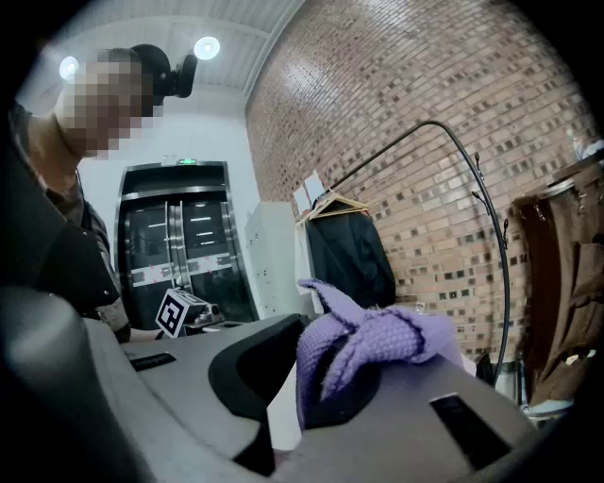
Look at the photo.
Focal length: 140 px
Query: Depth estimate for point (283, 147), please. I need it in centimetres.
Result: Approximately 176.1 centimetres
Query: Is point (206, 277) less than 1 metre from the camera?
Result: No
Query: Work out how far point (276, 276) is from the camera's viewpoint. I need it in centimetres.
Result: Approximately 147.2 centimetres
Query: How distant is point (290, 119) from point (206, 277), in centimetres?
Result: Approximately 256.9 centimetres
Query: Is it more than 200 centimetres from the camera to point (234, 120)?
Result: Yes
